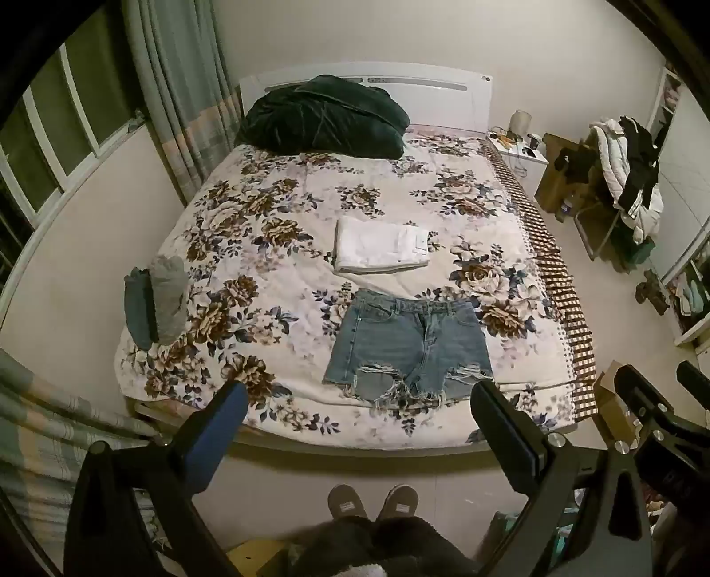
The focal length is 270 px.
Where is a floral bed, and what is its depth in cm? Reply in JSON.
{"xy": [275, 212], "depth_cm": 106.1}
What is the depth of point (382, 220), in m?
1.031
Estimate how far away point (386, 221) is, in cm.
102.7
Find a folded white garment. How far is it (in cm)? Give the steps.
Location: (382, 243)
Edge pixels: (334, 243), (428, 252)
Span in pixels = √((428 - 334)² + (252 - 243)²) = 94 px
Real span ≈ 32.3 cm
Distance from the camera = focal length · real span / span in pixels = 270 · 32.3 / 94 = 92.8 cm
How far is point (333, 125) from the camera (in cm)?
120.4
